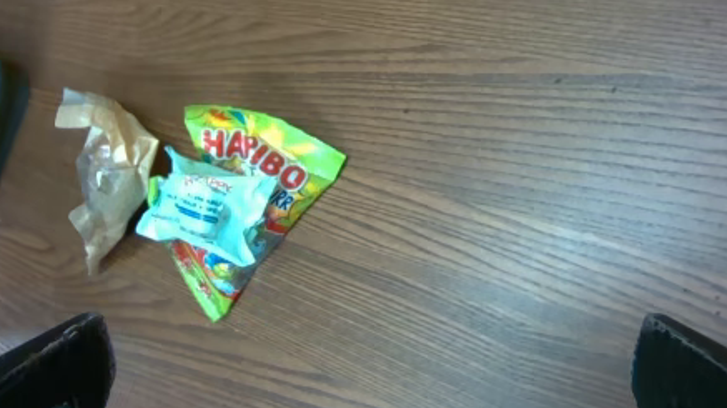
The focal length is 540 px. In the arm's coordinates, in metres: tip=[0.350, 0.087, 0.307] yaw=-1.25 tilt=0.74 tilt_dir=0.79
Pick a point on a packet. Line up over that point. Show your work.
Packet: at (205, 202)
Going straight down, the gripper lands at: (541, 282)
Offset right in the picture: about -0.239 m
Offset up in the picture: about 0.058 m
Picture right, in the arm's axes = (cos(yaw), sin(yaw)) = (cos(-1.25), sin(-1.25)) = (0.315, -0.949)
Picture up, in the arm's axes = (-sin(yaw), cos(yaw)) = (0.949, 0.315)
Move = offset right * picture right + offset up * picture up = -0.239 * (0.315, -0.949) + 0.058 * (0.949, 0.315) = (-0.020, 0.245) m
New position = tip + move = (0.350, 0.087) + (-0.020, 0.245) = (0.330, 0.332) m
Length of the move = sqrt((-0.020)^2 + 0.245^2) = 0.246 m
Lined up already (within 0.02 m)? 0.246 >= 0.02, so no
